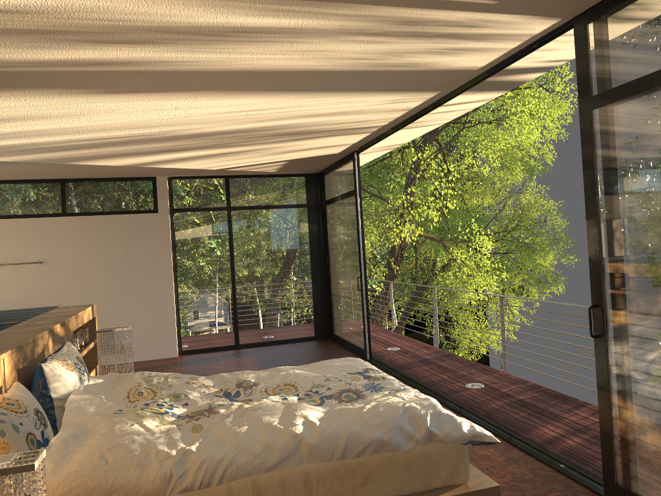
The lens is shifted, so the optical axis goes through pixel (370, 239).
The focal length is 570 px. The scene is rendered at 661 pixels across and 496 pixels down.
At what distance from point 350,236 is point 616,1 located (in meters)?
4.86

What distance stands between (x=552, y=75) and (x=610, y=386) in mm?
12136

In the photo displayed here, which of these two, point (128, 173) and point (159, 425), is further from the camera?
point (128, 173)

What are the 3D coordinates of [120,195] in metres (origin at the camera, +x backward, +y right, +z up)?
(-7.71, -3.38, 0.60)

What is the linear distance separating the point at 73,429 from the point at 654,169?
2.85m

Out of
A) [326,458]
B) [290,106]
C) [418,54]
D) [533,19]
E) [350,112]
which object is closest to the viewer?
[326,458]

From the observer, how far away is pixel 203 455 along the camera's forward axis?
2318mm

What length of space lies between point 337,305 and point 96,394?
16.5ft

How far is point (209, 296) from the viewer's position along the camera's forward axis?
8.05 metres

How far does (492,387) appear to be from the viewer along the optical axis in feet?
17.0

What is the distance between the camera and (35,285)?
7296mm

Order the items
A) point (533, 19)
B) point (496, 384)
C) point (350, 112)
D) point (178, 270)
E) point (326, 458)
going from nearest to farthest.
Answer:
point (326, 458) → point (533, 19) → point (350, 112) → point (496, 384) → point (178, 270)

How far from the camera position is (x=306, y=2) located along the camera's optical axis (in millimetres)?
2011

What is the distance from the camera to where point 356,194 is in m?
6.80

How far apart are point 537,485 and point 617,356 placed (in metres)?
0.89

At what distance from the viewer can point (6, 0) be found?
1.56 m

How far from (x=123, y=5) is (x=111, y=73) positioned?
66 cm

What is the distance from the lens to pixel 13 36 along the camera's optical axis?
5.85ft

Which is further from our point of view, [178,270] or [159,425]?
[178,270]

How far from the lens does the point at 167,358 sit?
7758 mm

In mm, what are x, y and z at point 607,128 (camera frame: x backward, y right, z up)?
(-2775, 1152, 541)

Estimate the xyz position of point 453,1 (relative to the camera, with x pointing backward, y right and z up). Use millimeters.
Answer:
(-2317, 338, 966)

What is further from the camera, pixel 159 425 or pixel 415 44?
pixel 415 44
